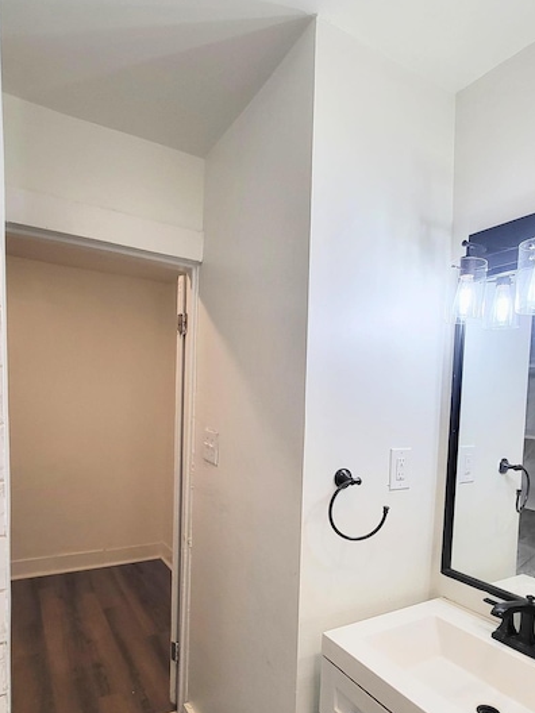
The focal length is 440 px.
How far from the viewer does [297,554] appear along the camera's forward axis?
1144 millimetres

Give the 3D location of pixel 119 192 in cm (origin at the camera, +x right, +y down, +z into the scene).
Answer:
(-57, -60, 187)

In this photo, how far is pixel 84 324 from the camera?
369 cm

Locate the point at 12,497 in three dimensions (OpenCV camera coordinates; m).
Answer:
(-1.95, 1.12, 3.33)

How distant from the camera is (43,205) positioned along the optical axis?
5.61 feet

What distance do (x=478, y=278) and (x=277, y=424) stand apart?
2.42 ft

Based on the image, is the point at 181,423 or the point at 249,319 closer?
the point at 249,319

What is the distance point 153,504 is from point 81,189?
9.38 feet

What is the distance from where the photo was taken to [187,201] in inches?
78.7

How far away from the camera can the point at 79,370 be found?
3.66 metres

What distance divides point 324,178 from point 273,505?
0.93 m

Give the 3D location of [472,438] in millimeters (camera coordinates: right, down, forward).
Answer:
(661, 275, 1374)

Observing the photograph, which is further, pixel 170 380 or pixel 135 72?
pixel 170 380

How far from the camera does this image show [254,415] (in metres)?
1.43

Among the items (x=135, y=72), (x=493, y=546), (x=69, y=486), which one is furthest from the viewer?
(x=69, y=486)

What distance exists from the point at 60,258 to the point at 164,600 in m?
2.58

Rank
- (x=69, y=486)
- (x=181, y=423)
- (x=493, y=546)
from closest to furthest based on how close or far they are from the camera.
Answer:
(x=493, y=546) < (x=181, y=423) < (x=69, y=486)

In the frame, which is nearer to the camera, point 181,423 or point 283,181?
point 283,181

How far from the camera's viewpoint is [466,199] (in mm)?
1497

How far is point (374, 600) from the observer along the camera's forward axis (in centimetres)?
126

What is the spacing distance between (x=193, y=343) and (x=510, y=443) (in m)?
1.30

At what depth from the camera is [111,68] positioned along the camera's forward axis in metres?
1.57

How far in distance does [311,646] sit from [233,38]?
174 cm
